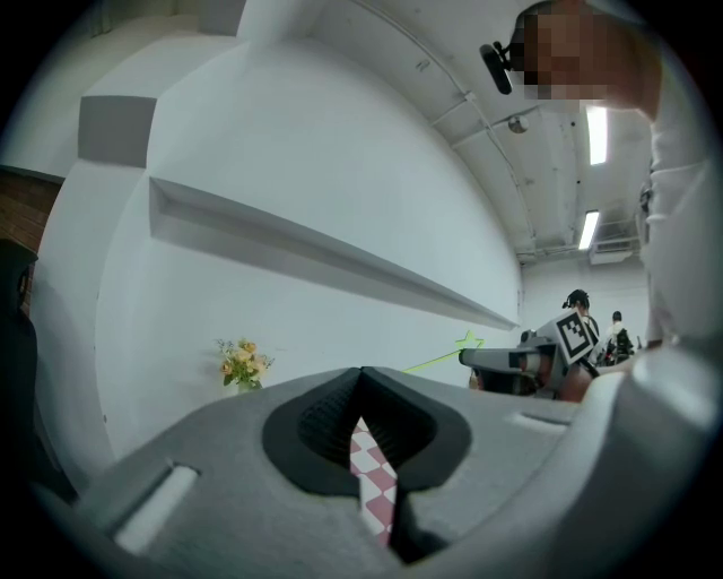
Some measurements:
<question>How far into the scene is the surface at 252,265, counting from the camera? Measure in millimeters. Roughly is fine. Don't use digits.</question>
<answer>Five hundred sixty-four millimetres</answer>
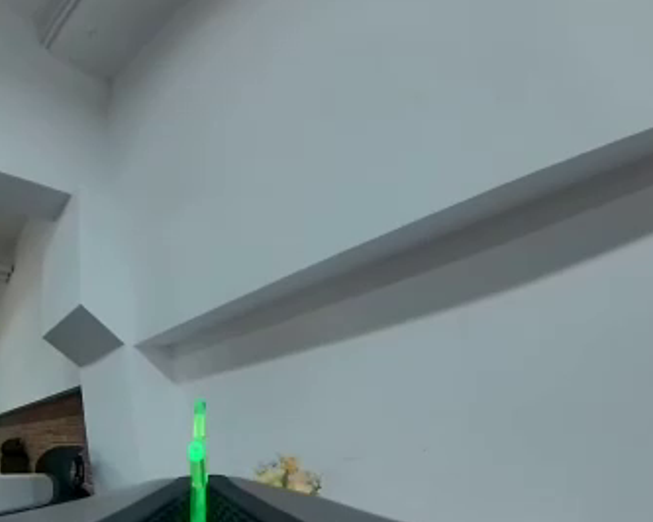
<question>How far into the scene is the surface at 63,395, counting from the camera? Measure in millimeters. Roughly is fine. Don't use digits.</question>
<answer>One thousand sixty-eight millimetres</answer>
